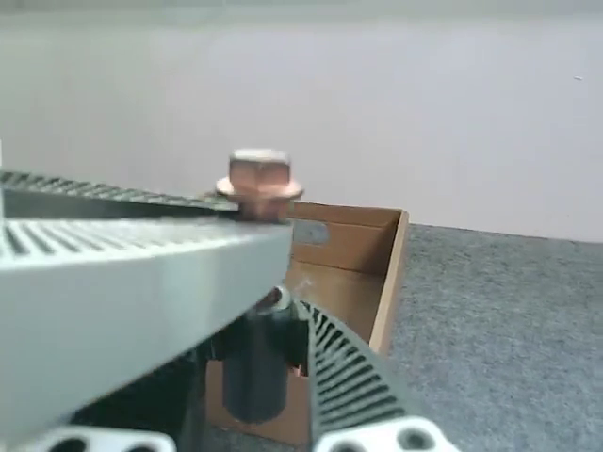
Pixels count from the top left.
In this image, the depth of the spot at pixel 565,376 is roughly 28.1 cm.
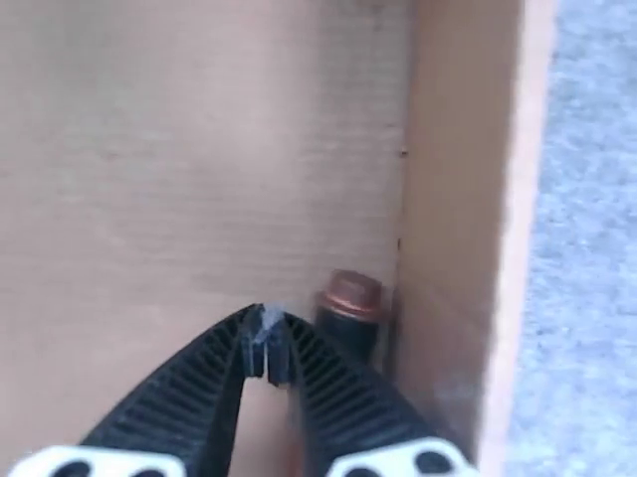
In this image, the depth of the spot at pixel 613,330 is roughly 15.2 cm.
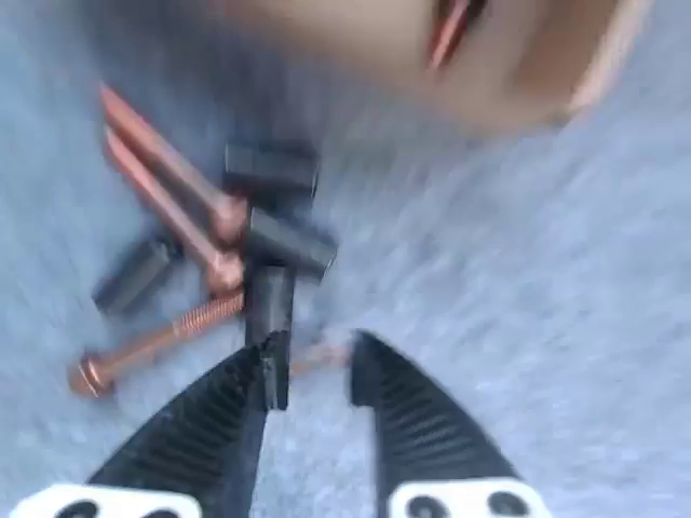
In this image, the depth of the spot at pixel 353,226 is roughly 18.9 cm.
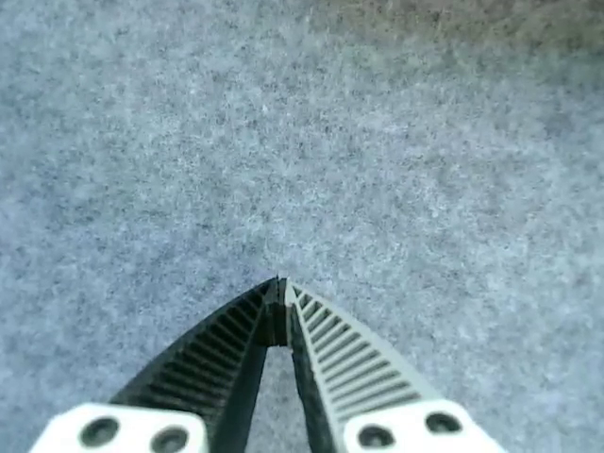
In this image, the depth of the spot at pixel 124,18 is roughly 13.6 cm.
